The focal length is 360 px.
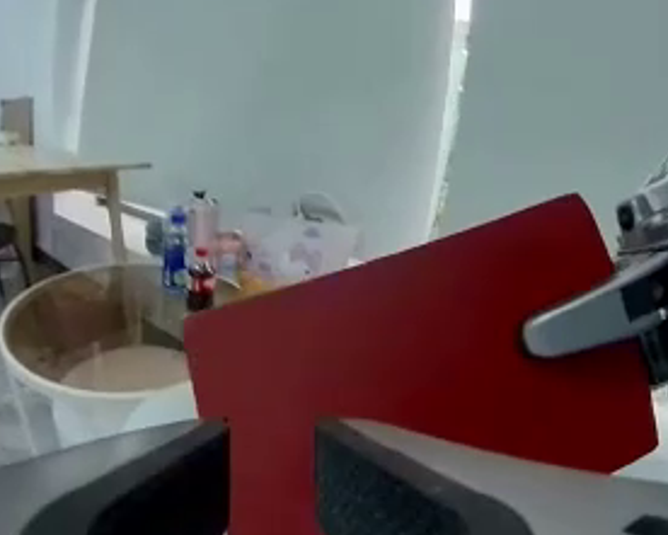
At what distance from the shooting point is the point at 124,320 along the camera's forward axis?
3.347ft

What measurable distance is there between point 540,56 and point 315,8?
25.20 inches

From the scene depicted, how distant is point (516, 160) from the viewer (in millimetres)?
846

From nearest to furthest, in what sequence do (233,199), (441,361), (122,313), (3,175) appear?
(441,361) → (3,175) → (122,313) → (233,199)

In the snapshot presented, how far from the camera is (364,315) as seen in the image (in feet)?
0.731

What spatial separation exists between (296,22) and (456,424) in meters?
1.156

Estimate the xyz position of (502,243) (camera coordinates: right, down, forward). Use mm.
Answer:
(99, -13, 212)

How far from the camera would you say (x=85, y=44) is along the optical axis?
1381mm

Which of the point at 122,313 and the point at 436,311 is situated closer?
the point at 436,311

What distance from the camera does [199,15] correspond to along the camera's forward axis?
43.62 inches

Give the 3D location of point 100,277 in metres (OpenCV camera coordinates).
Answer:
(-0.690, 0.039, 0.953)

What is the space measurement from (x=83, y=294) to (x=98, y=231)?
607mm

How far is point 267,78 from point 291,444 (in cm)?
113.6

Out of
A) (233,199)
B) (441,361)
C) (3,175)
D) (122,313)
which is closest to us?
(441,361)

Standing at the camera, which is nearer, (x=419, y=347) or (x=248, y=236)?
(x=419, y=347)

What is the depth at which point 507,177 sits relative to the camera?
866 mm

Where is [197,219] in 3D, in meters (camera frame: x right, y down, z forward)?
(-0.426, -0.150, 1.083)

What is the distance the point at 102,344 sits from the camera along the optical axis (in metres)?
0.952

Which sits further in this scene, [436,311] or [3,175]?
[3,175]

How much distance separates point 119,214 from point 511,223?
125.5 cm

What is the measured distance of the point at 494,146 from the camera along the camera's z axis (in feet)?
2.809

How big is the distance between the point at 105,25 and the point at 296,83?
119.5 cm

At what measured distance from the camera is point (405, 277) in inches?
8.74
